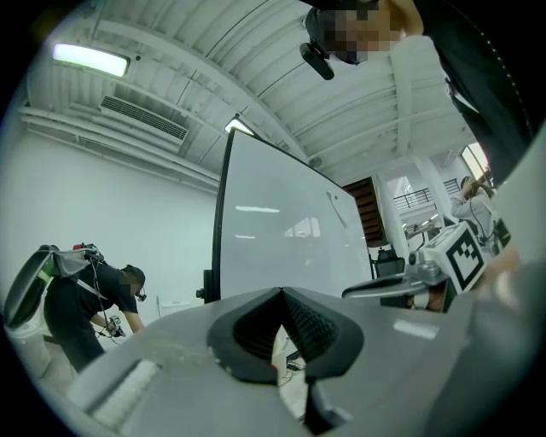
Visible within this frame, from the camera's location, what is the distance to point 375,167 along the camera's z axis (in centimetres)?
200.5

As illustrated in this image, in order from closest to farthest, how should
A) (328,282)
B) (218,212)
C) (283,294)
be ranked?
(283,294)
(218,212)
(328,282)

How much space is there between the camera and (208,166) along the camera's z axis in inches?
84.93

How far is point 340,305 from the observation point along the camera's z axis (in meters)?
0.066

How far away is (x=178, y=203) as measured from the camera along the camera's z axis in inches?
72.39

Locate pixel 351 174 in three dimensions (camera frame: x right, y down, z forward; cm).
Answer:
(149.6, -91.8, 224.3)

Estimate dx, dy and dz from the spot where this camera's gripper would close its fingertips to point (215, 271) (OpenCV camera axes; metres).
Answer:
(-0.157, 0.072, 0.178)

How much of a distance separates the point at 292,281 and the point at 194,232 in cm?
205.3

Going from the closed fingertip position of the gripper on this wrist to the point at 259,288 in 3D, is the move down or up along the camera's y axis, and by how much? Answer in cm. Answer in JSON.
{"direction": "down", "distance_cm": 14.3}

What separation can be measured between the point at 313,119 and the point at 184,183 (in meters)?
2.272

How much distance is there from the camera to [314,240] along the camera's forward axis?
22.23 inches

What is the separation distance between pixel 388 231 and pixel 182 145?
4589 millimetres

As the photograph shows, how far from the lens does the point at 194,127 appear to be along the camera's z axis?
4.635ft

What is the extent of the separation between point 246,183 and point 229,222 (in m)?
0.158

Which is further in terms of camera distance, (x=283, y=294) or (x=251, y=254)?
(x=251, y=254)

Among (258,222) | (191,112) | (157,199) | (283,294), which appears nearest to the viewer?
(283,294)

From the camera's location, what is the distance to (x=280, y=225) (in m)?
0.468

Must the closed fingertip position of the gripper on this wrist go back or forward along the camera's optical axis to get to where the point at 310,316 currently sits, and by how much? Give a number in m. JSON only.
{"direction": "back", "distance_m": 0.043}

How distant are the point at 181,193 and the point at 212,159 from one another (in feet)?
2.637

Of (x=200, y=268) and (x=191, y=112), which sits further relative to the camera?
(x=200, y=268)

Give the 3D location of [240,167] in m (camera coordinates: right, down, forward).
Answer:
(-0.129, -0.193, 0.437)

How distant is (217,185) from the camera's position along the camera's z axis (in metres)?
2.059

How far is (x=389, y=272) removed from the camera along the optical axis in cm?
154.4

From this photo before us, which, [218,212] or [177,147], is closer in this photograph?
[218,212]

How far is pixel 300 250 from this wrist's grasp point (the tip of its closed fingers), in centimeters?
39.8

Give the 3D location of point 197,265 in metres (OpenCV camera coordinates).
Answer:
(-1.248, 0.715, 1.809)

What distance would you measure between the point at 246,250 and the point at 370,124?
2.400m
